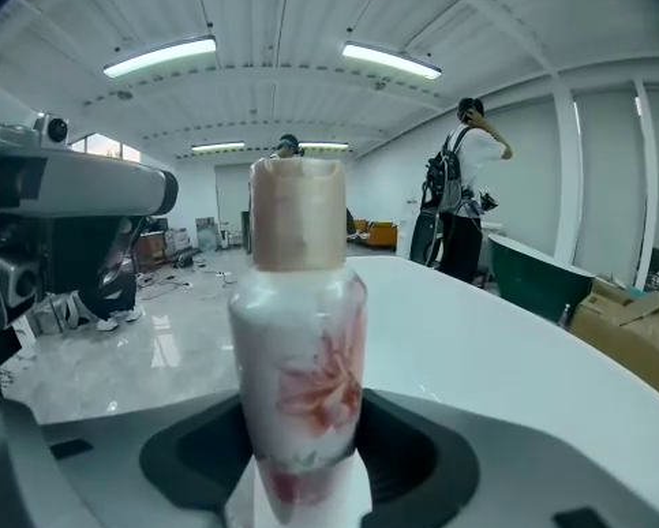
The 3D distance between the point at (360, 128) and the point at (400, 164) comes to 128 centimeters.
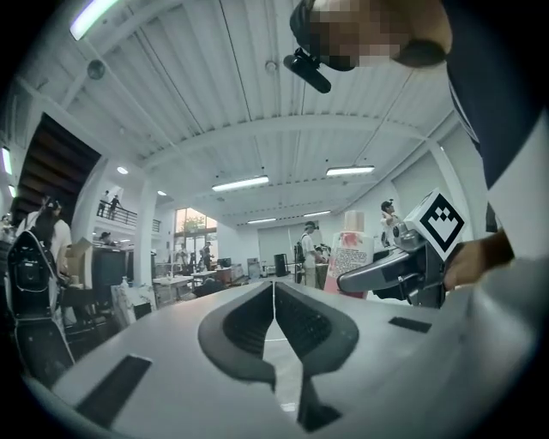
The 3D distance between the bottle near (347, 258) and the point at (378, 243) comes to 463 centimeters.
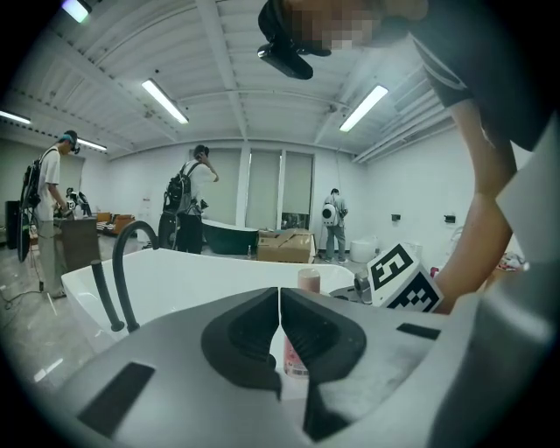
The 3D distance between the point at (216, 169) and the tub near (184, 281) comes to 324 centimeters.
